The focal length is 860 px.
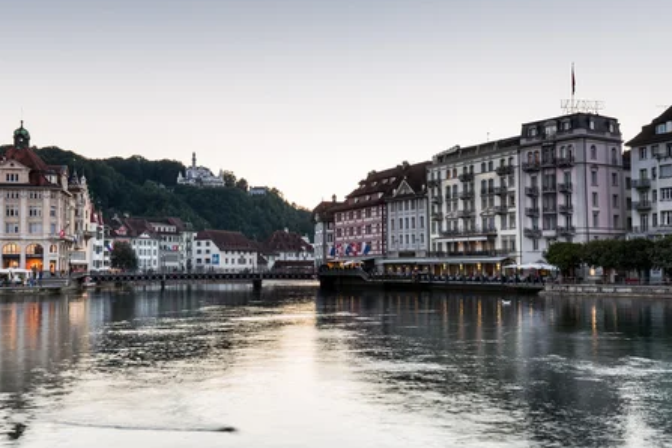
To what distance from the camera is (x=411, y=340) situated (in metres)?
47.1

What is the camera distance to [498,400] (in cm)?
2653

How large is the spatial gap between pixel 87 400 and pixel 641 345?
27.5 meters

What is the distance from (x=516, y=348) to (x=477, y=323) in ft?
53.9

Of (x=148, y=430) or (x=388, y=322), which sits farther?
(x=388, y=322)

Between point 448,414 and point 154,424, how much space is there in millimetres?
8165

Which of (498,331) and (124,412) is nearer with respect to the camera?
(124,412)

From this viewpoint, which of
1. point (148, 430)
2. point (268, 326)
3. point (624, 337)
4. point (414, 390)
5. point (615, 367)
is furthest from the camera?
point (268, 326)

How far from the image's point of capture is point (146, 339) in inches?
1961

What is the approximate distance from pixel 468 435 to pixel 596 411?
198 inches

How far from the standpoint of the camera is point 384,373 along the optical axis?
33.0 metres

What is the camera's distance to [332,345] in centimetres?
4519

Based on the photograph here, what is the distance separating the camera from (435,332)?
5184 cm

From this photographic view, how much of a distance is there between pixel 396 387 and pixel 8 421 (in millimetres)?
12462

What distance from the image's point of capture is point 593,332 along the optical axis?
163ft

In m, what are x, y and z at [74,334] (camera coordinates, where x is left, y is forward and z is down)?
(15.71, 52.03, 6.65)

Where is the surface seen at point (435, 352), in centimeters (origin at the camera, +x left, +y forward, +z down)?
(-470, 4065, 609)

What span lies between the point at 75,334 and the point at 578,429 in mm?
37215

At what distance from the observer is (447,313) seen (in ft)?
233

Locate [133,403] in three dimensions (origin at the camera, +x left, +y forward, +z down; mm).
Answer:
(6246, 26605, 5534)

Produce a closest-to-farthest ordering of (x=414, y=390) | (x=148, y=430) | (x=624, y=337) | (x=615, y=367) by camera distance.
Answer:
(x=148, y=430)
(x=414, y=390)
(x=615, y=367)
(x=624, y=337)

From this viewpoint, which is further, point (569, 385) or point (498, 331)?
point (498, 331)

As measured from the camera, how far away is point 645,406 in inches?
984
